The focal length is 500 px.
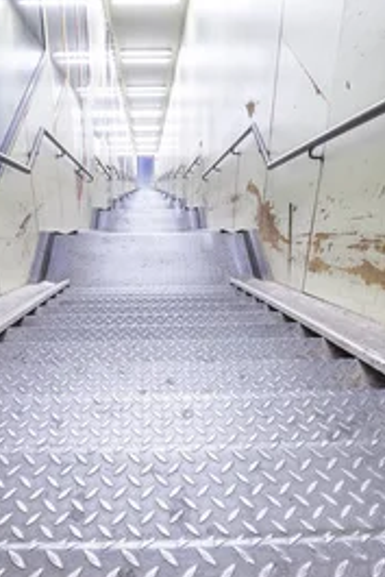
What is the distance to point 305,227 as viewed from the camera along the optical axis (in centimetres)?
339

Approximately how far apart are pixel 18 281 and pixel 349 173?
2495 millimetres

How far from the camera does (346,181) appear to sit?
2.75 metres

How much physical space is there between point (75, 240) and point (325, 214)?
2610 millimetres

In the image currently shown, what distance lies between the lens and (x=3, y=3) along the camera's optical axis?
3.50 meters

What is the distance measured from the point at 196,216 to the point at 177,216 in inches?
47.5

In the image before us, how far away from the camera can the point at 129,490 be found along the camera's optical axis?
1.15 m

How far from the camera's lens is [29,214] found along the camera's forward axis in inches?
164

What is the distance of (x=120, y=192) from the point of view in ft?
50.5

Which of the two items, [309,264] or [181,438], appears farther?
[309,264]

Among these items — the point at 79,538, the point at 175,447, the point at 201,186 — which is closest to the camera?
the point at 79,538

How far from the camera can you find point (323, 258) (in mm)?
3078

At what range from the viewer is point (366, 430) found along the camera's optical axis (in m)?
1.47

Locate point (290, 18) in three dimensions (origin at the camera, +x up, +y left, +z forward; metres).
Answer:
(2.08, -0.74, 3.66)

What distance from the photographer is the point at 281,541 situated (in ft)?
3.15

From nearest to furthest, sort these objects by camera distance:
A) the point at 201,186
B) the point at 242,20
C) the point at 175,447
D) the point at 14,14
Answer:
the point at 175,447 → the point at 14,14 → the point at 242,20 → the point at 201,186

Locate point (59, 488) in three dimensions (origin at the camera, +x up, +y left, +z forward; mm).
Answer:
(-432, 299, 1143)

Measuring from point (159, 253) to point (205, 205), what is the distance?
367 cm

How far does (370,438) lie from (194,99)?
9791 mm

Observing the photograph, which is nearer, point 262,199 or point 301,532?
point 301,532

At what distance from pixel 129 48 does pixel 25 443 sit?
47.0ft

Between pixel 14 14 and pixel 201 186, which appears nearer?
pixel 14 14

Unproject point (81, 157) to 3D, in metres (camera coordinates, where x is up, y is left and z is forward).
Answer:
(2.07, 1.74, 7.46)
